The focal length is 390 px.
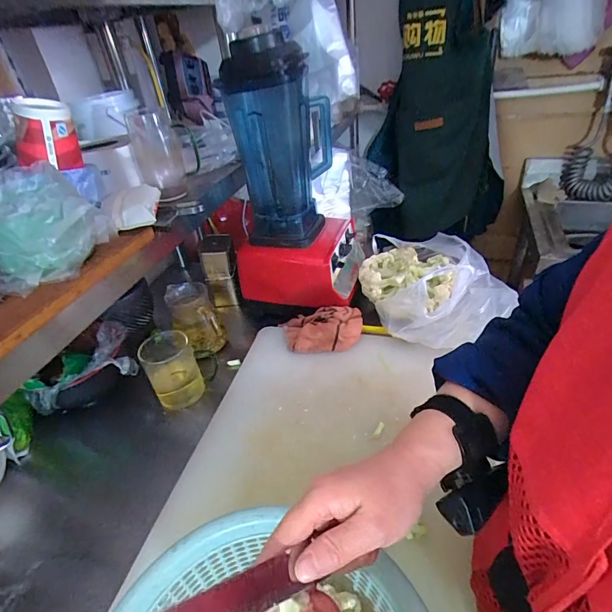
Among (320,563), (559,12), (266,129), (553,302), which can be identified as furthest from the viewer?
(559,12)

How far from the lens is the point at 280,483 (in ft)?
1.68

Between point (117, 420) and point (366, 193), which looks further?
point (366, 193)

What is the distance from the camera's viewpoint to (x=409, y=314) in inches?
26.35

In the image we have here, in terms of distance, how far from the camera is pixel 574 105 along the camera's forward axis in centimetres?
109.9

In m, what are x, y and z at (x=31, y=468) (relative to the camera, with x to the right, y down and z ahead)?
(-0.440, 0.261, 0.621)

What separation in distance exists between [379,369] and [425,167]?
0.68m

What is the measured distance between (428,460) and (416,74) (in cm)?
94.0

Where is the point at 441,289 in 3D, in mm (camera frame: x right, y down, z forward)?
(253, -32, 728)

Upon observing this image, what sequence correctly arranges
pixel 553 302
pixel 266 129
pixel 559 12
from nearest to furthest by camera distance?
pixel 553 302 < pixel 266 129 < pixel 559 12

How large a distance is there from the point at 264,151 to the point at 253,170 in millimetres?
56

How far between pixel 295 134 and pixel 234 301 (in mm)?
374

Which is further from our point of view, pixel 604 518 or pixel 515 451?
pixel 515 451

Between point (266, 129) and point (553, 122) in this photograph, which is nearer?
point (266, 129)

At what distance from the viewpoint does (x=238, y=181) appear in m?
0.78

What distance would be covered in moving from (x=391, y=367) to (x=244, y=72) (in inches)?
20.47

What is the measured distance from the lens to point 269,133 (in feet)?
2.32

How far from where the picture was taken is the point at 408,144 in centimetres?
102.7

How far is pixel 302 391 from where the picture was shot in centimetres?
61.8

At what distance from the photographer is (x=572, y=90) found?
104.7 centimetres

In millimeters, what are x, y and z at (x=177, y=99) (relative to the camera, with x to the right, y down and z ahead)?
(-310, -500, 937)

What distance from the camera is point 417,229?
1209mm

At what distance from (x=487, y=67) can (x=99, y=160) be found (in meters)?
0.97
